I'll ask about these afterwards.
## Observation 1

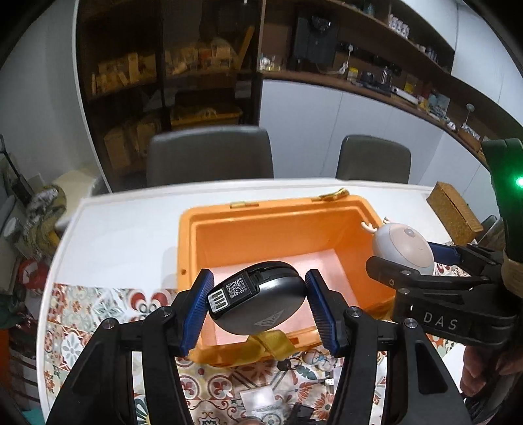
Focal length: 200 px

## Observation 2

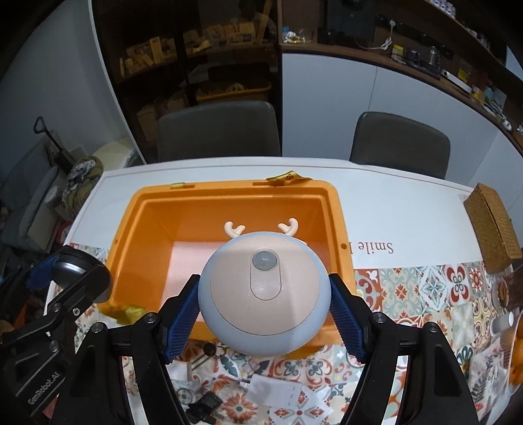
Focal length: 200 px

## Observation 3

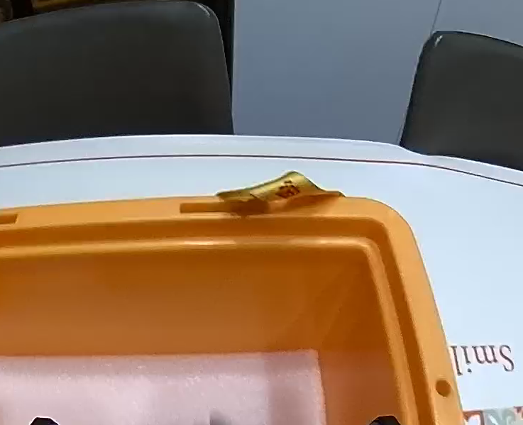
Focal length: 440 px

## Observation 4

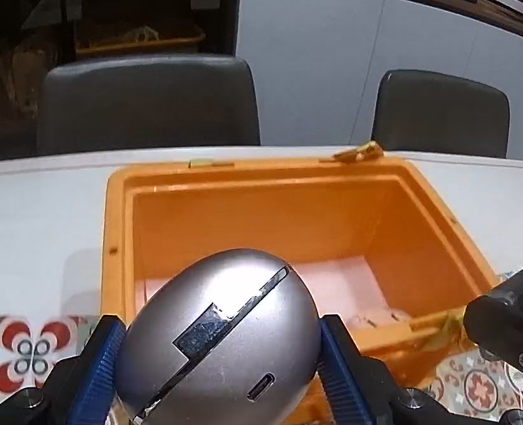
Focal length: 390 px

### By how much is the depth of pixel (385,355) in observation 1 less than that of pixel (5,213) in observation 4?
19.8 cm

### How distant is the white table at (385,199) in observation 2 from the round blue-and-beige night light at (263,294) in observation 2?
45.5 cm

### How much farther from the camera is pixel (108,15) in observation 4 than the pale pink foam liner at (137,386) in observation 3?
85.5 cm

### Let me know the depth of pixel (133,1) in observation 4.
111.9 cm

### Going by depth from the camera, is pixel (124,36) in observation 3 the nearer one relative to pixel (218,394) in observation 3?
no

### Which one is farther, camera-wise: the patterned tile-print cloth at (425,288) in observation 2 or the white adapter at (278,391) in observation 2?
the patterned tile-print cloth

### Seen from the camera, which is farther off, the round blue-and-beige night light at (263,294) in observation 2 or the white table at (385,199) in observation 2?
the white table

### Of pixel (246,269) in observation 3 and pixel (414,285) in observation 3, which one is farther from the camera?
pixel (246,269) in observation 3

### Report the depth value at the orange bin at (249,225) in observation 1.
28.9 cm

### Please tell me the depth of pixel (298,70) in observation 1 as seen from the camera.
82.6 cm

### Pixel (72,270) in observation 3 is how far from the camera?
20.5 cm

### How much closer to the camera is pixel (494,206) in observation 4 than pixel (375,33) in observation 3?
18.2 cm

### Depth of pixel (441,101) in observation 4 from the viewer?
69.7 cm

